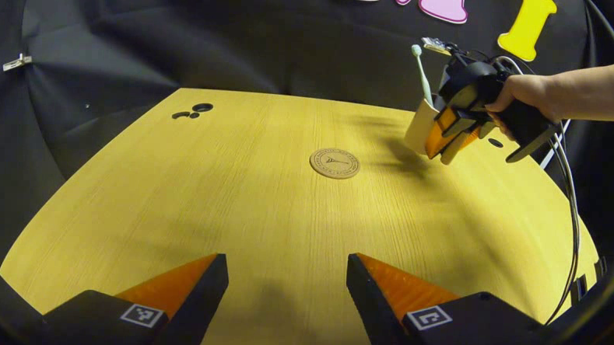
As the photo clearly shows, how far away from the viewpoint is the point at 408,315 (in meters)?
0.081

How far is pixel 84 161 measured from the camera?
48.4 cm

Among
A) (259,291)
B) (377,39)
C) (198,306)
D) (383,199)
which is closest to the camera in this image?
(198,306)

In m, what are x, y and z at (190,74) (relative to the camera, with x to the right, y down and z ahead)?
(-0.316, -0.299, 0.573)

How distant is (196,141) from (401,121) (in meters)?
0.499

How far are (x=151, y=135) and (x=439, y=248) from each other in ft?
1.804

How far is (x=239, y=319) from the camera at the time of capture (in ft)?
0.643

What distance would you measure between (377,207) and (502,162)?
18.39 inches

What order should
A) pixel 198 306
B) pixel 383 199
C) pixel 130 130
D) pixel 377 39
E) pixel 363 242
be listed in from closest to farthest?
pixel 198 306 → pixel 363 242 → pixel 383 199 → pixel 130 130 → pixel 377 39

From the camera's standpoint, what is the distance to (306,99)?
0.641m

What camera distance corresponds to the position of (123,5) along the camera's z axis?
35.4 centimetres

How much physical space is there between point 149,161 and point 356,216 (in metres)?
0.351

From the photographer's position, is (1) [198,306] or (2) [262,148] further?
(2) [262,148]

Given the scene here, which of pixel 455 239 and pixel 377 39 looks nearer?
pixel 455 239

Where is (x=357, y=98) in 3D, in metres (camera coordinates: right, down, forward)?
(0.142, -0.229, 0.648)

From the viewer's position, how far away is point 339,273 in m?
0.258

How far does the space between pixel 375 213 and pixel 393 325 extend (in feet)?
0.877

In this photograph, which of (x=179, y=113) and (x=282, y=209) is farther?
(x=179, y=113)

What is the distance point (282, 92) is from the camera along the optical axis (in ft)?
2.091

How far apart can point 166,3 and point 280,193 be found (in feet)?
1.880

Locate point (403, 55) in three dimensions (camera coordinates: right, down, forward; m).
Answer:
(0.253, -0.329, 0.535)

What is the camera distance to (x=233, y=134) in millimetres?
470

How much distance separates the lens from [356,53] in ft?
1.778
